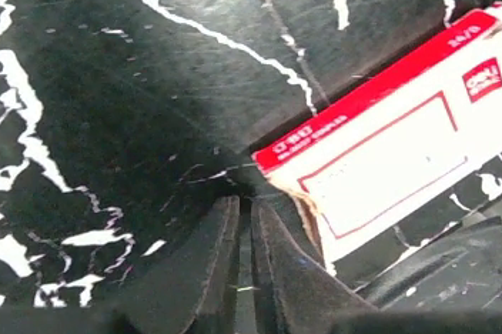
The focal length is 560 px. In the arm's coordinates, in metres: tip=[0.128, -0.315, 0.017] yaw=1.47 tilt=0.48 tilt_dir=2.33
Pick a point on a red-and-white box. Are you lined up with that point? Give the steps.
Red-and-white box: at (404, 140)
Going straight down, the gripper lands at: (243, 214)
Offset right in the image ≈ 0.039 m
Offset up in the image ≈ 0.022 m
Image right, in the arm's axes = (cos(yaw), sin(yaw)) = (cos(1.47), sin(1.47)) = (0.101, 0.995)
Image up, in the arm's axes = (-sin(yaw), cos(yaw)) = (-0.995, 0.101)
Move = offset right × image right + offset up × image up = 0.039 × (0.101, 0.995) + 0.022 × (-0.995, 0.101) = (-0.018, 0.041) m
New position = tip + move = (0.128, -0.315) + (-0.018, 0.041) = (0.110, -0.274) m
Length of the move = √((-0.018)² + 0.041²) = 0.045 m
Lined up (within 0.02 m)? 0.045 ≥ 0.02, so no
